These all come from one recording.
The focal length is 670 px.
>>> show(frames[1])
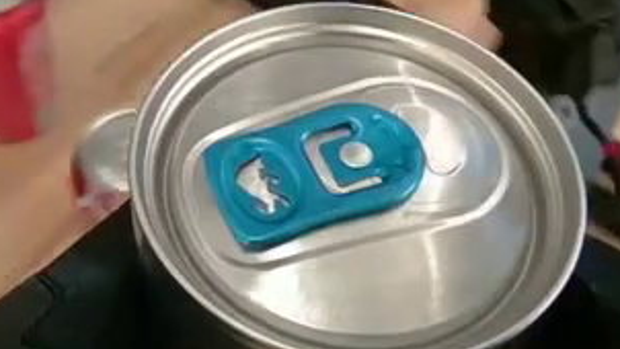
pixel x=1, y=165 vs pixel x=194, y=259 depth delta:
35.7 cm
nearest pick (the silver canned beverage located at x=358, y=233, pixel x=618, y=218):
The silver canned beverage located at x=358, y=233
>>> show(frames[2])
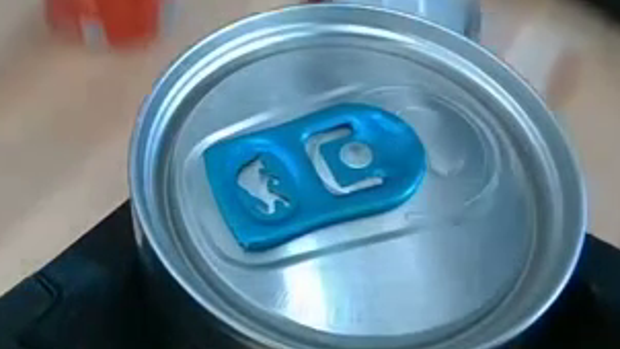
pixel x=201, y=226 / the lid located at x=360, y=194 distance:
1.9 cm
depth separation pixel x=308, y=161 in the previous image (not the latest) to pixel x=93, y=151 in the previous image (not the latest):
23.2 cm
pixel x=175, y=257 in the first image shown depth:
7.4 cm
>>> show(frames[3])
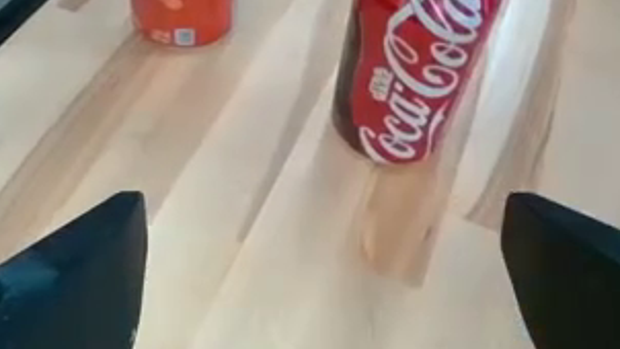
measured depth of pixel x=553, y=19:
45.3 cm
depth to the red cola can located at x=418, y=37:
28.6 cm
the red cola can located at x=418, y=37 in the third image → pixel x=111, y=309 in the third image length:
22.4 cm
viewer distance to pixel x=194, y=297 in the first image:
7.1 cm
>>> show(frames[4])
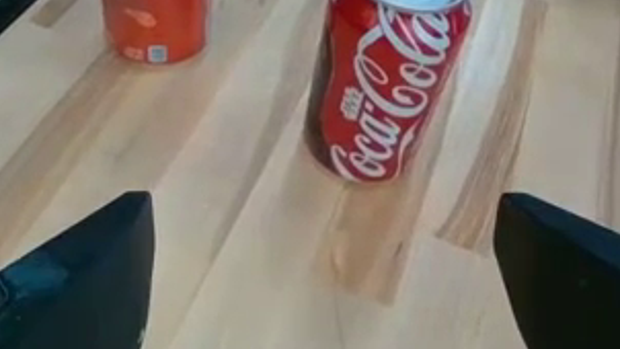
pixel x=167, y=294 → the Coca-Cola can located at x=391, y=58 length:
15.1 cm
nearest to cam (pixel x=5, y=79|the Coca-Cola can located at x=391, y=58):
The Coca-Cola can located at x=391, y=58
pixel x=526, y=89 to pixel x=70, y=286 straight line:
40.4 cm
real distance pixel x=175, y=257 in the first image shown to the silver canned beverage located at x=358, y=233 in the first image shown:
2.1 cm
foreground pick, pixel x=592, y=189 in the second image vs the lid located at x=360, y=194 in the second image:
The lid located at x=360, y=194 in the second image
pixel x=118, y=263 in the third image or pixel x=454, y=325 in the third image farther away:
Pixel x=454, y=325 in the third image
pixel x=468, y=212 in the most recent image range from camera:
37.0 cm
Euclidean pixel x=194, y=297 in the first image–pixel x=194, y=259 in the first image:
0.5 cm
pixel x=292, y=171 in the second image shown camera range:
8.0 cm
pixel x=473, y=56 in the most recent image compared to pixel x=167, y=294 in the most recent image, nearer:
Pixel x=167, y=294 in the most recent image
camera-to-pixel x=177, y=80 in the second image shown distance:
8.5 cm
